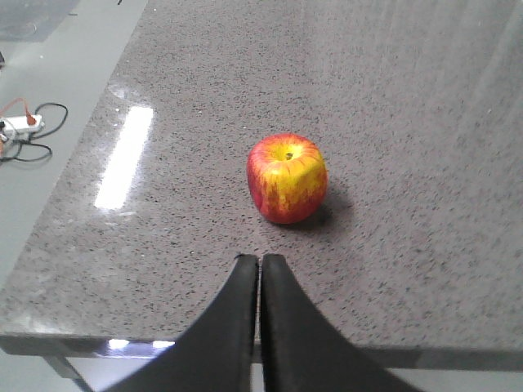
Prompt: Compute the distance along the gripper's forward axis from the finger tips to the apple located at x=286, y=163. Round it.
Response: Roughly 21 centimeters.

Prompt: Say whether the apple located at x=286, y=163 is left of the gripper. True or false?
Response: false

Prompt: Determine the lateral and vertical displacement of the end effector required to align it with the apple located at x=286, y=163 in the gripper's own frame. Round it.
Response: Right by 2 centimeters, down by 3 centimeters.

